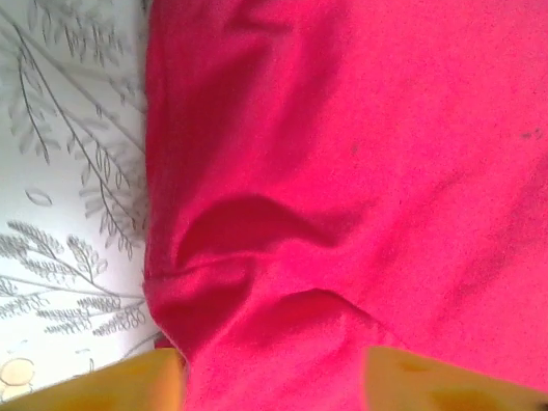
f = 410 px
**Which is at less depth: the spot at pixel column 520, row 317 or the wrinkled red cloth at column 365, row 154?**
the wrinkled red cloth at column 365, row 154

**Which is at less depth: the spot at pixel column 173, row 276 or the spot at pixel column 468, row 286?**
the spot at pixel column 173, row 276

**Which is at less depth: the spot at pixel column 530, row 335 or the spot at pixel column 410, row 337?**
the spot at pixel column 410, row 337

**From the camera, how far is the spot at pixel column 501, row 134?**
257 millimeters

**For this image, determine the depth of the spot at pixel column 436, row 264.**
228 millimeters

